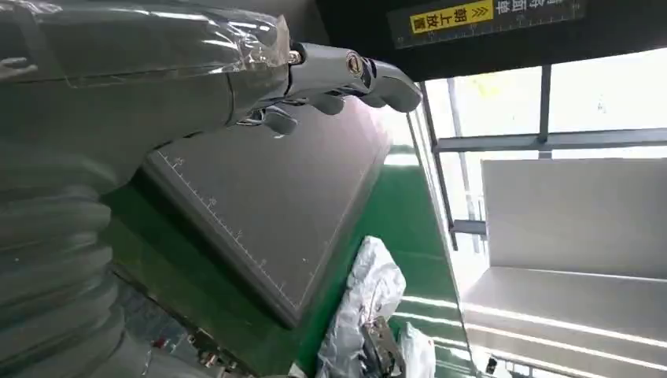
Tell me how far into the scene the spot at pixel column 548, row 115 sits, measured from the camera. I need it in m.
2.511 metres or so.
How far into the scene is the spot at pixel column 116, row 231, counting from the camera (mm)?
Roughly 259 millimetres from the viewpoint.
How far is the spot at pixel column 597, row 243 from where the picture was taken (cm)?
Estimated at 271.2 centimetres.
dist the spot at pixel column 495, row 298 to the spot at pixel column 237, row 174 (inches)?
My estimate is 139.2 inches.
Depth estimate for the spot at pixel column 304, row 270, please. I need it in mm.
The camera is 419 millimetres from the spot at pixel column 304, row 270.
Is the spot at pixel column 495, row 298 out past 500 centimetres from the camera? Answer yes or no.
No.
